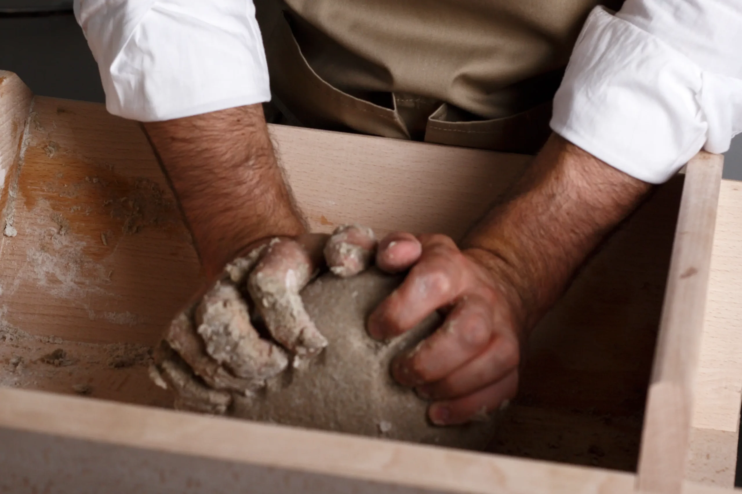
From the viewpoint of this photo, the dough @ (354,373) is 79 cm away.
